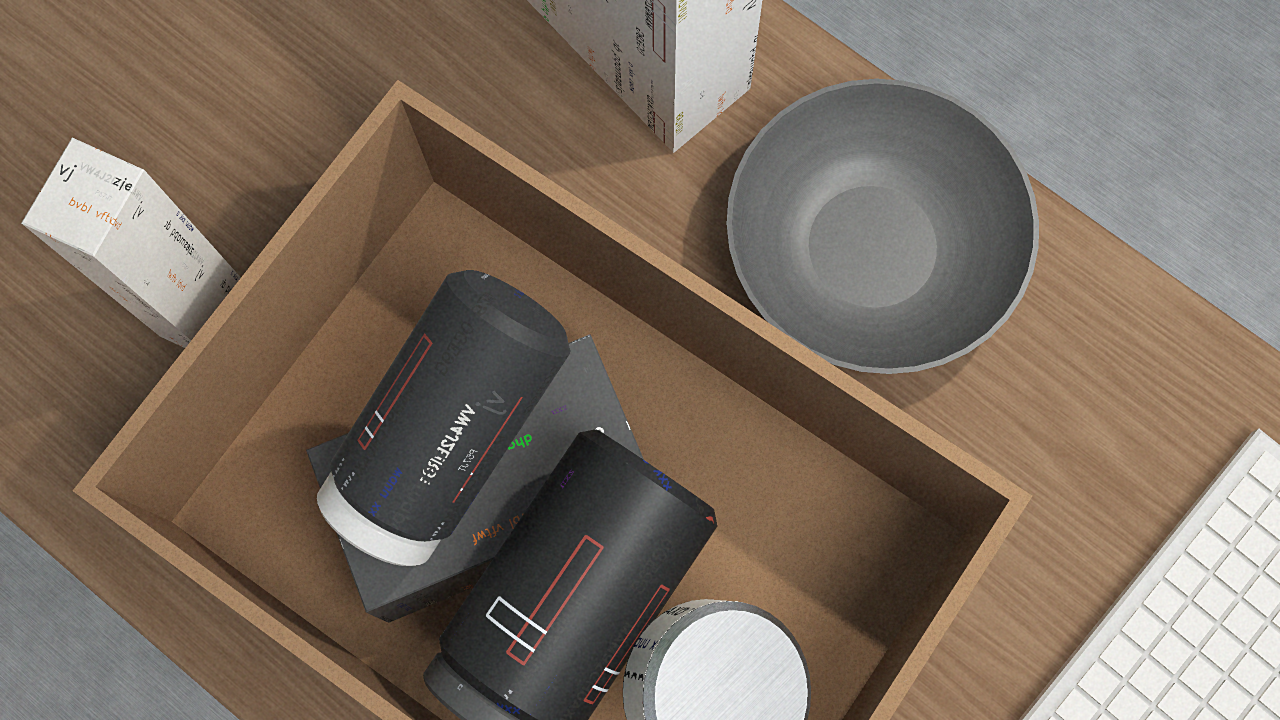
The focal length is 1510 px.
Give me the range from the camera to the box @ column 131, row 241. Answer in a sentence.
Answer: Its depth is about 70.5 centimeters.
How much distance separates the camera from the bowl @ column 883, row 225? Tell me briefly.
Answer: 87.7 centimeters from the camera.
How much is the distance from the box @ column 131, row 241 to the bowl @ column 883, row 225? Tell me briefly.
Answer: Just about 41.7 centimeters.
Of the surface at column 1025, row 203 and the jar @ column 570, row 588, which one is farther from the camera? Answer in a sentence.
Answer: The more distant is the surface at column 1025, row 203.
